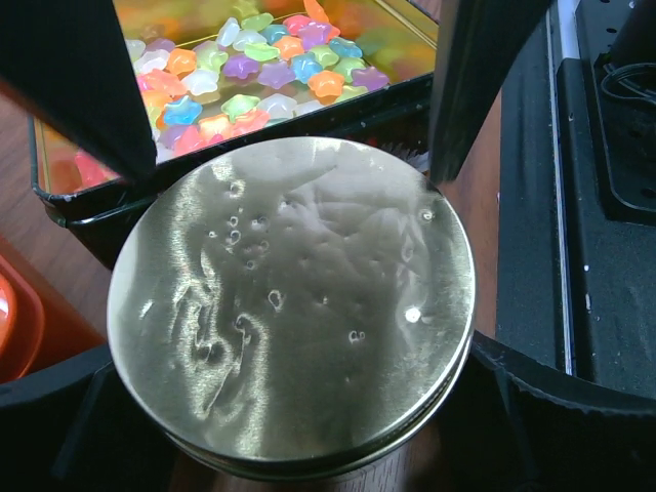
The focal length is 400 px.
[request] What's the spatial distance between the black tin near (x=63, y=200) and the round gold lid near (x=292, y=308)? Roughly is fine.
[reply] around 9 cm
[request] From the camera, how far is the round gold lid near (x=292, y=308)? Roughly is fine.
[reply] around 8 cm
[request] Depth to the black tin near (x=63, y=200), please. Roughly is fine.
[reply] around 12 cm
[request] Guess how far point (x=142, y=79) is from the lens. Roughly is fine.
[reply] around 23 cm
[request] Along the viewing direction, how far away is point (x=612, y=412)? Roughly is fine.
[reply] around 5 cm
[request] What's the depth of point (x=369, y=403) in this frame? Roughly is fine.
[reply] around 7 cm
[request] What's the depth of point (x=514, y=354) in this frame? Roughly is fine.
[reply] around 10 cm
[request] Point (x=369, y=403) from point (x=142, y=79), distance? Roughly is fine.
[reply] around 23 cm
